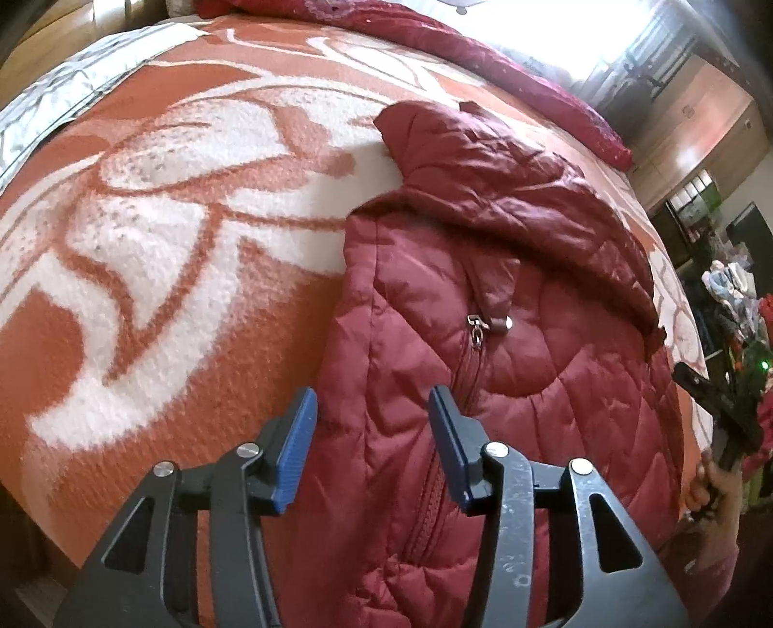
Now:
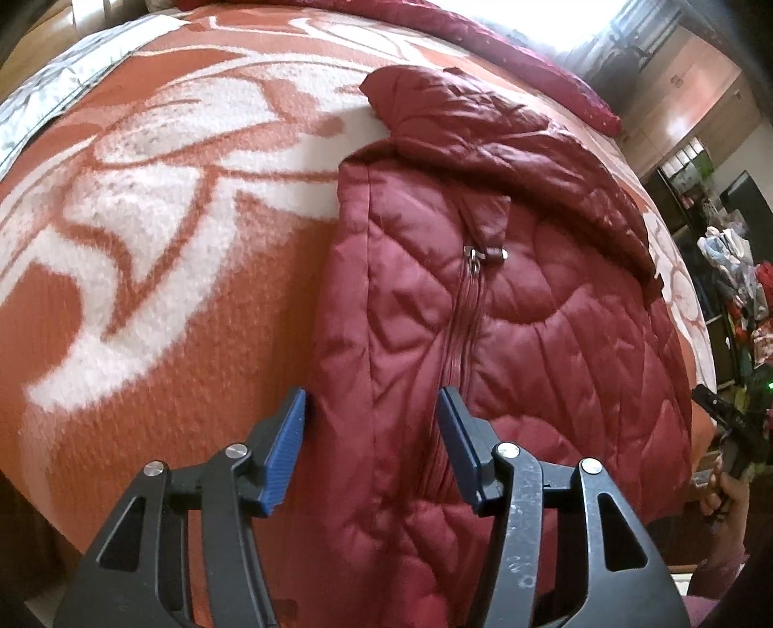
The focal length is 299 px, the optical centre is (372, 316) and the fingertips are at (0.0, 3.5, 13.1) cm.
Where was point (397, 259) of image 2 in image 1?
[400, 335]
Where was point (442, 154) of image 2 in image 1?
[453, 210]
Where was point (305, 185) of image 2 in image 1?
[311, 234]
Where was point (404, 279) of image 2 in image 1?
[405, 358]
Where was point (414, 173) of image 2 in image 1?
[423, 231]
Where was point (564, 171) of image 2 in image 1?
[575, 226]
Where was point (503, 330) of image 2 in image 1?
[499, 404]
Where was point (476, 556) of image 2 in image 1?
[452, 611]
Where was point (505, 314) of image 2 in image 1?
[503, 387]
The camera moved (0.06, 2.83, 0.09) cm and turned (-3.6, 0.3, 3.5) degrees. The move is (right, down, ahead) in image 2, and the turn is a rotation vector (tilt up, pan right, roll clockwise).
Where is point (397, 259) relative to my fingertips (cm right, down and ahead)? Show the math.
In image 1: (400, 335)
Lens distortion: small
With the camera's turn undone = (400, 335) rotated by (3.6, -0.3, -3.5) degrees = (399, 315)
Parallax in y = 315 - 259 = 56 px
Pixels from centre = 315 - 316 = -1 px
Depth = (focal length · move down - pixels from centre · move ahead) / parallax = (299 · 2.83 - (-1) · 0.09) / 56 = (846.17 - (-0.09)) / 56 = 846.26 / 56 = 15.1 cm
Right of the camera = (x - centre x) · depth / focal length = (397 - 372) · 15.1 / 299 = 1.3 cm
Down from the camera = (y - centre y) · depth / focal length = (259 - 316) · 15.1 / 299 = -2.9 cm
Offset = (right, down, depth) - fingertips = (1.3, -2.9, 15.1) - (0.0, 3.5, 13.1) = (1.3, -6.4, 2.0) cm
Would the fingertips close on that exact spot? no
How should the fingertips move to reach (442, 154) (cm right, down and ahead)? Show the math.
In image 1: (453, 210)
Lens distortion: too large to triangulate
Estimated depth ≈ 18.9 cm
Right of the camera ≈ 5.1 cm
Down from the camera ≈ -11.8 cm
Offset = (right, down, depth) - fingertips = (5.1, -11.8, 18.9) - (0.0, 3.5, 13.1) = (5.1, -15.3, 5.8) cm
Would the fingertips close on that exact spot? no
